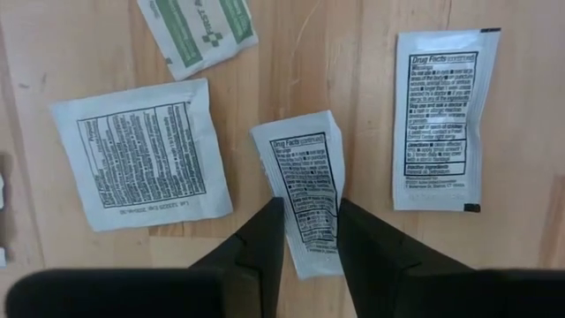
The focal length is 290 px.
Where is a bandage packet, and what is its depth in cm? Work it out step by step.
Pixel: (444, 57)
Edge pixels: (443, 209), (449, 31)
Apparent size = √((449 - 443)² + (209 - 31)²) = 178 px
True size ≈ 6.1 cm
Depth = focal length × true size / apparent size = 290 × 6.1 / 178 = 9.9 cm
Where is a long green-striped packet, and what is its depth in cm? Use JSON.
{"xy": [203, 31], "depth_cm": 9.1}
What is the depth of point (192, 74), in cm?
9.5
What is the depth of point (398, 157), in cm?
10.1
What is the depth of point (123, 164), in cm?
10.2
